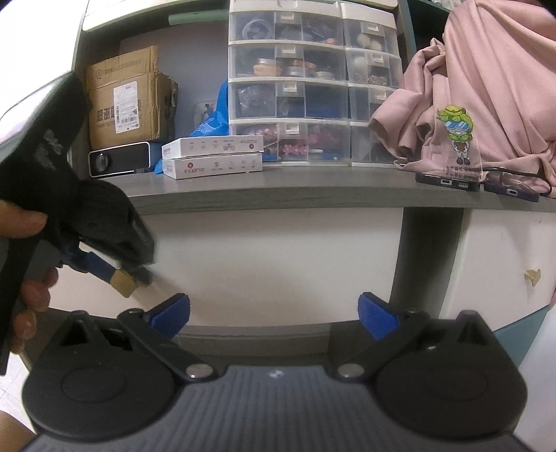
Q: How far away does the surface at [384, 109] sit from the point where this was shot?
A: 42.7 centimeters.
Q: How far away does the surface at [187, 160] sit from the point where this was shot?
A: 30.3 centimeters.
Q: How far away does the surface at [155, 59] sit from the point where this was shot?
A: 47.9 centimeters.
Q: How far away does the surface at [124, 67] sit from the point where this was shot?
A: 47.6 centimeters.
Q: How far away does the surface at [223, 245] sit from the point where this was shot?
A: 23.2 centimeters.
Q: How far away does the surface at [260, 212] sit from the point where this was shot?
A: 22.3 centimeters.
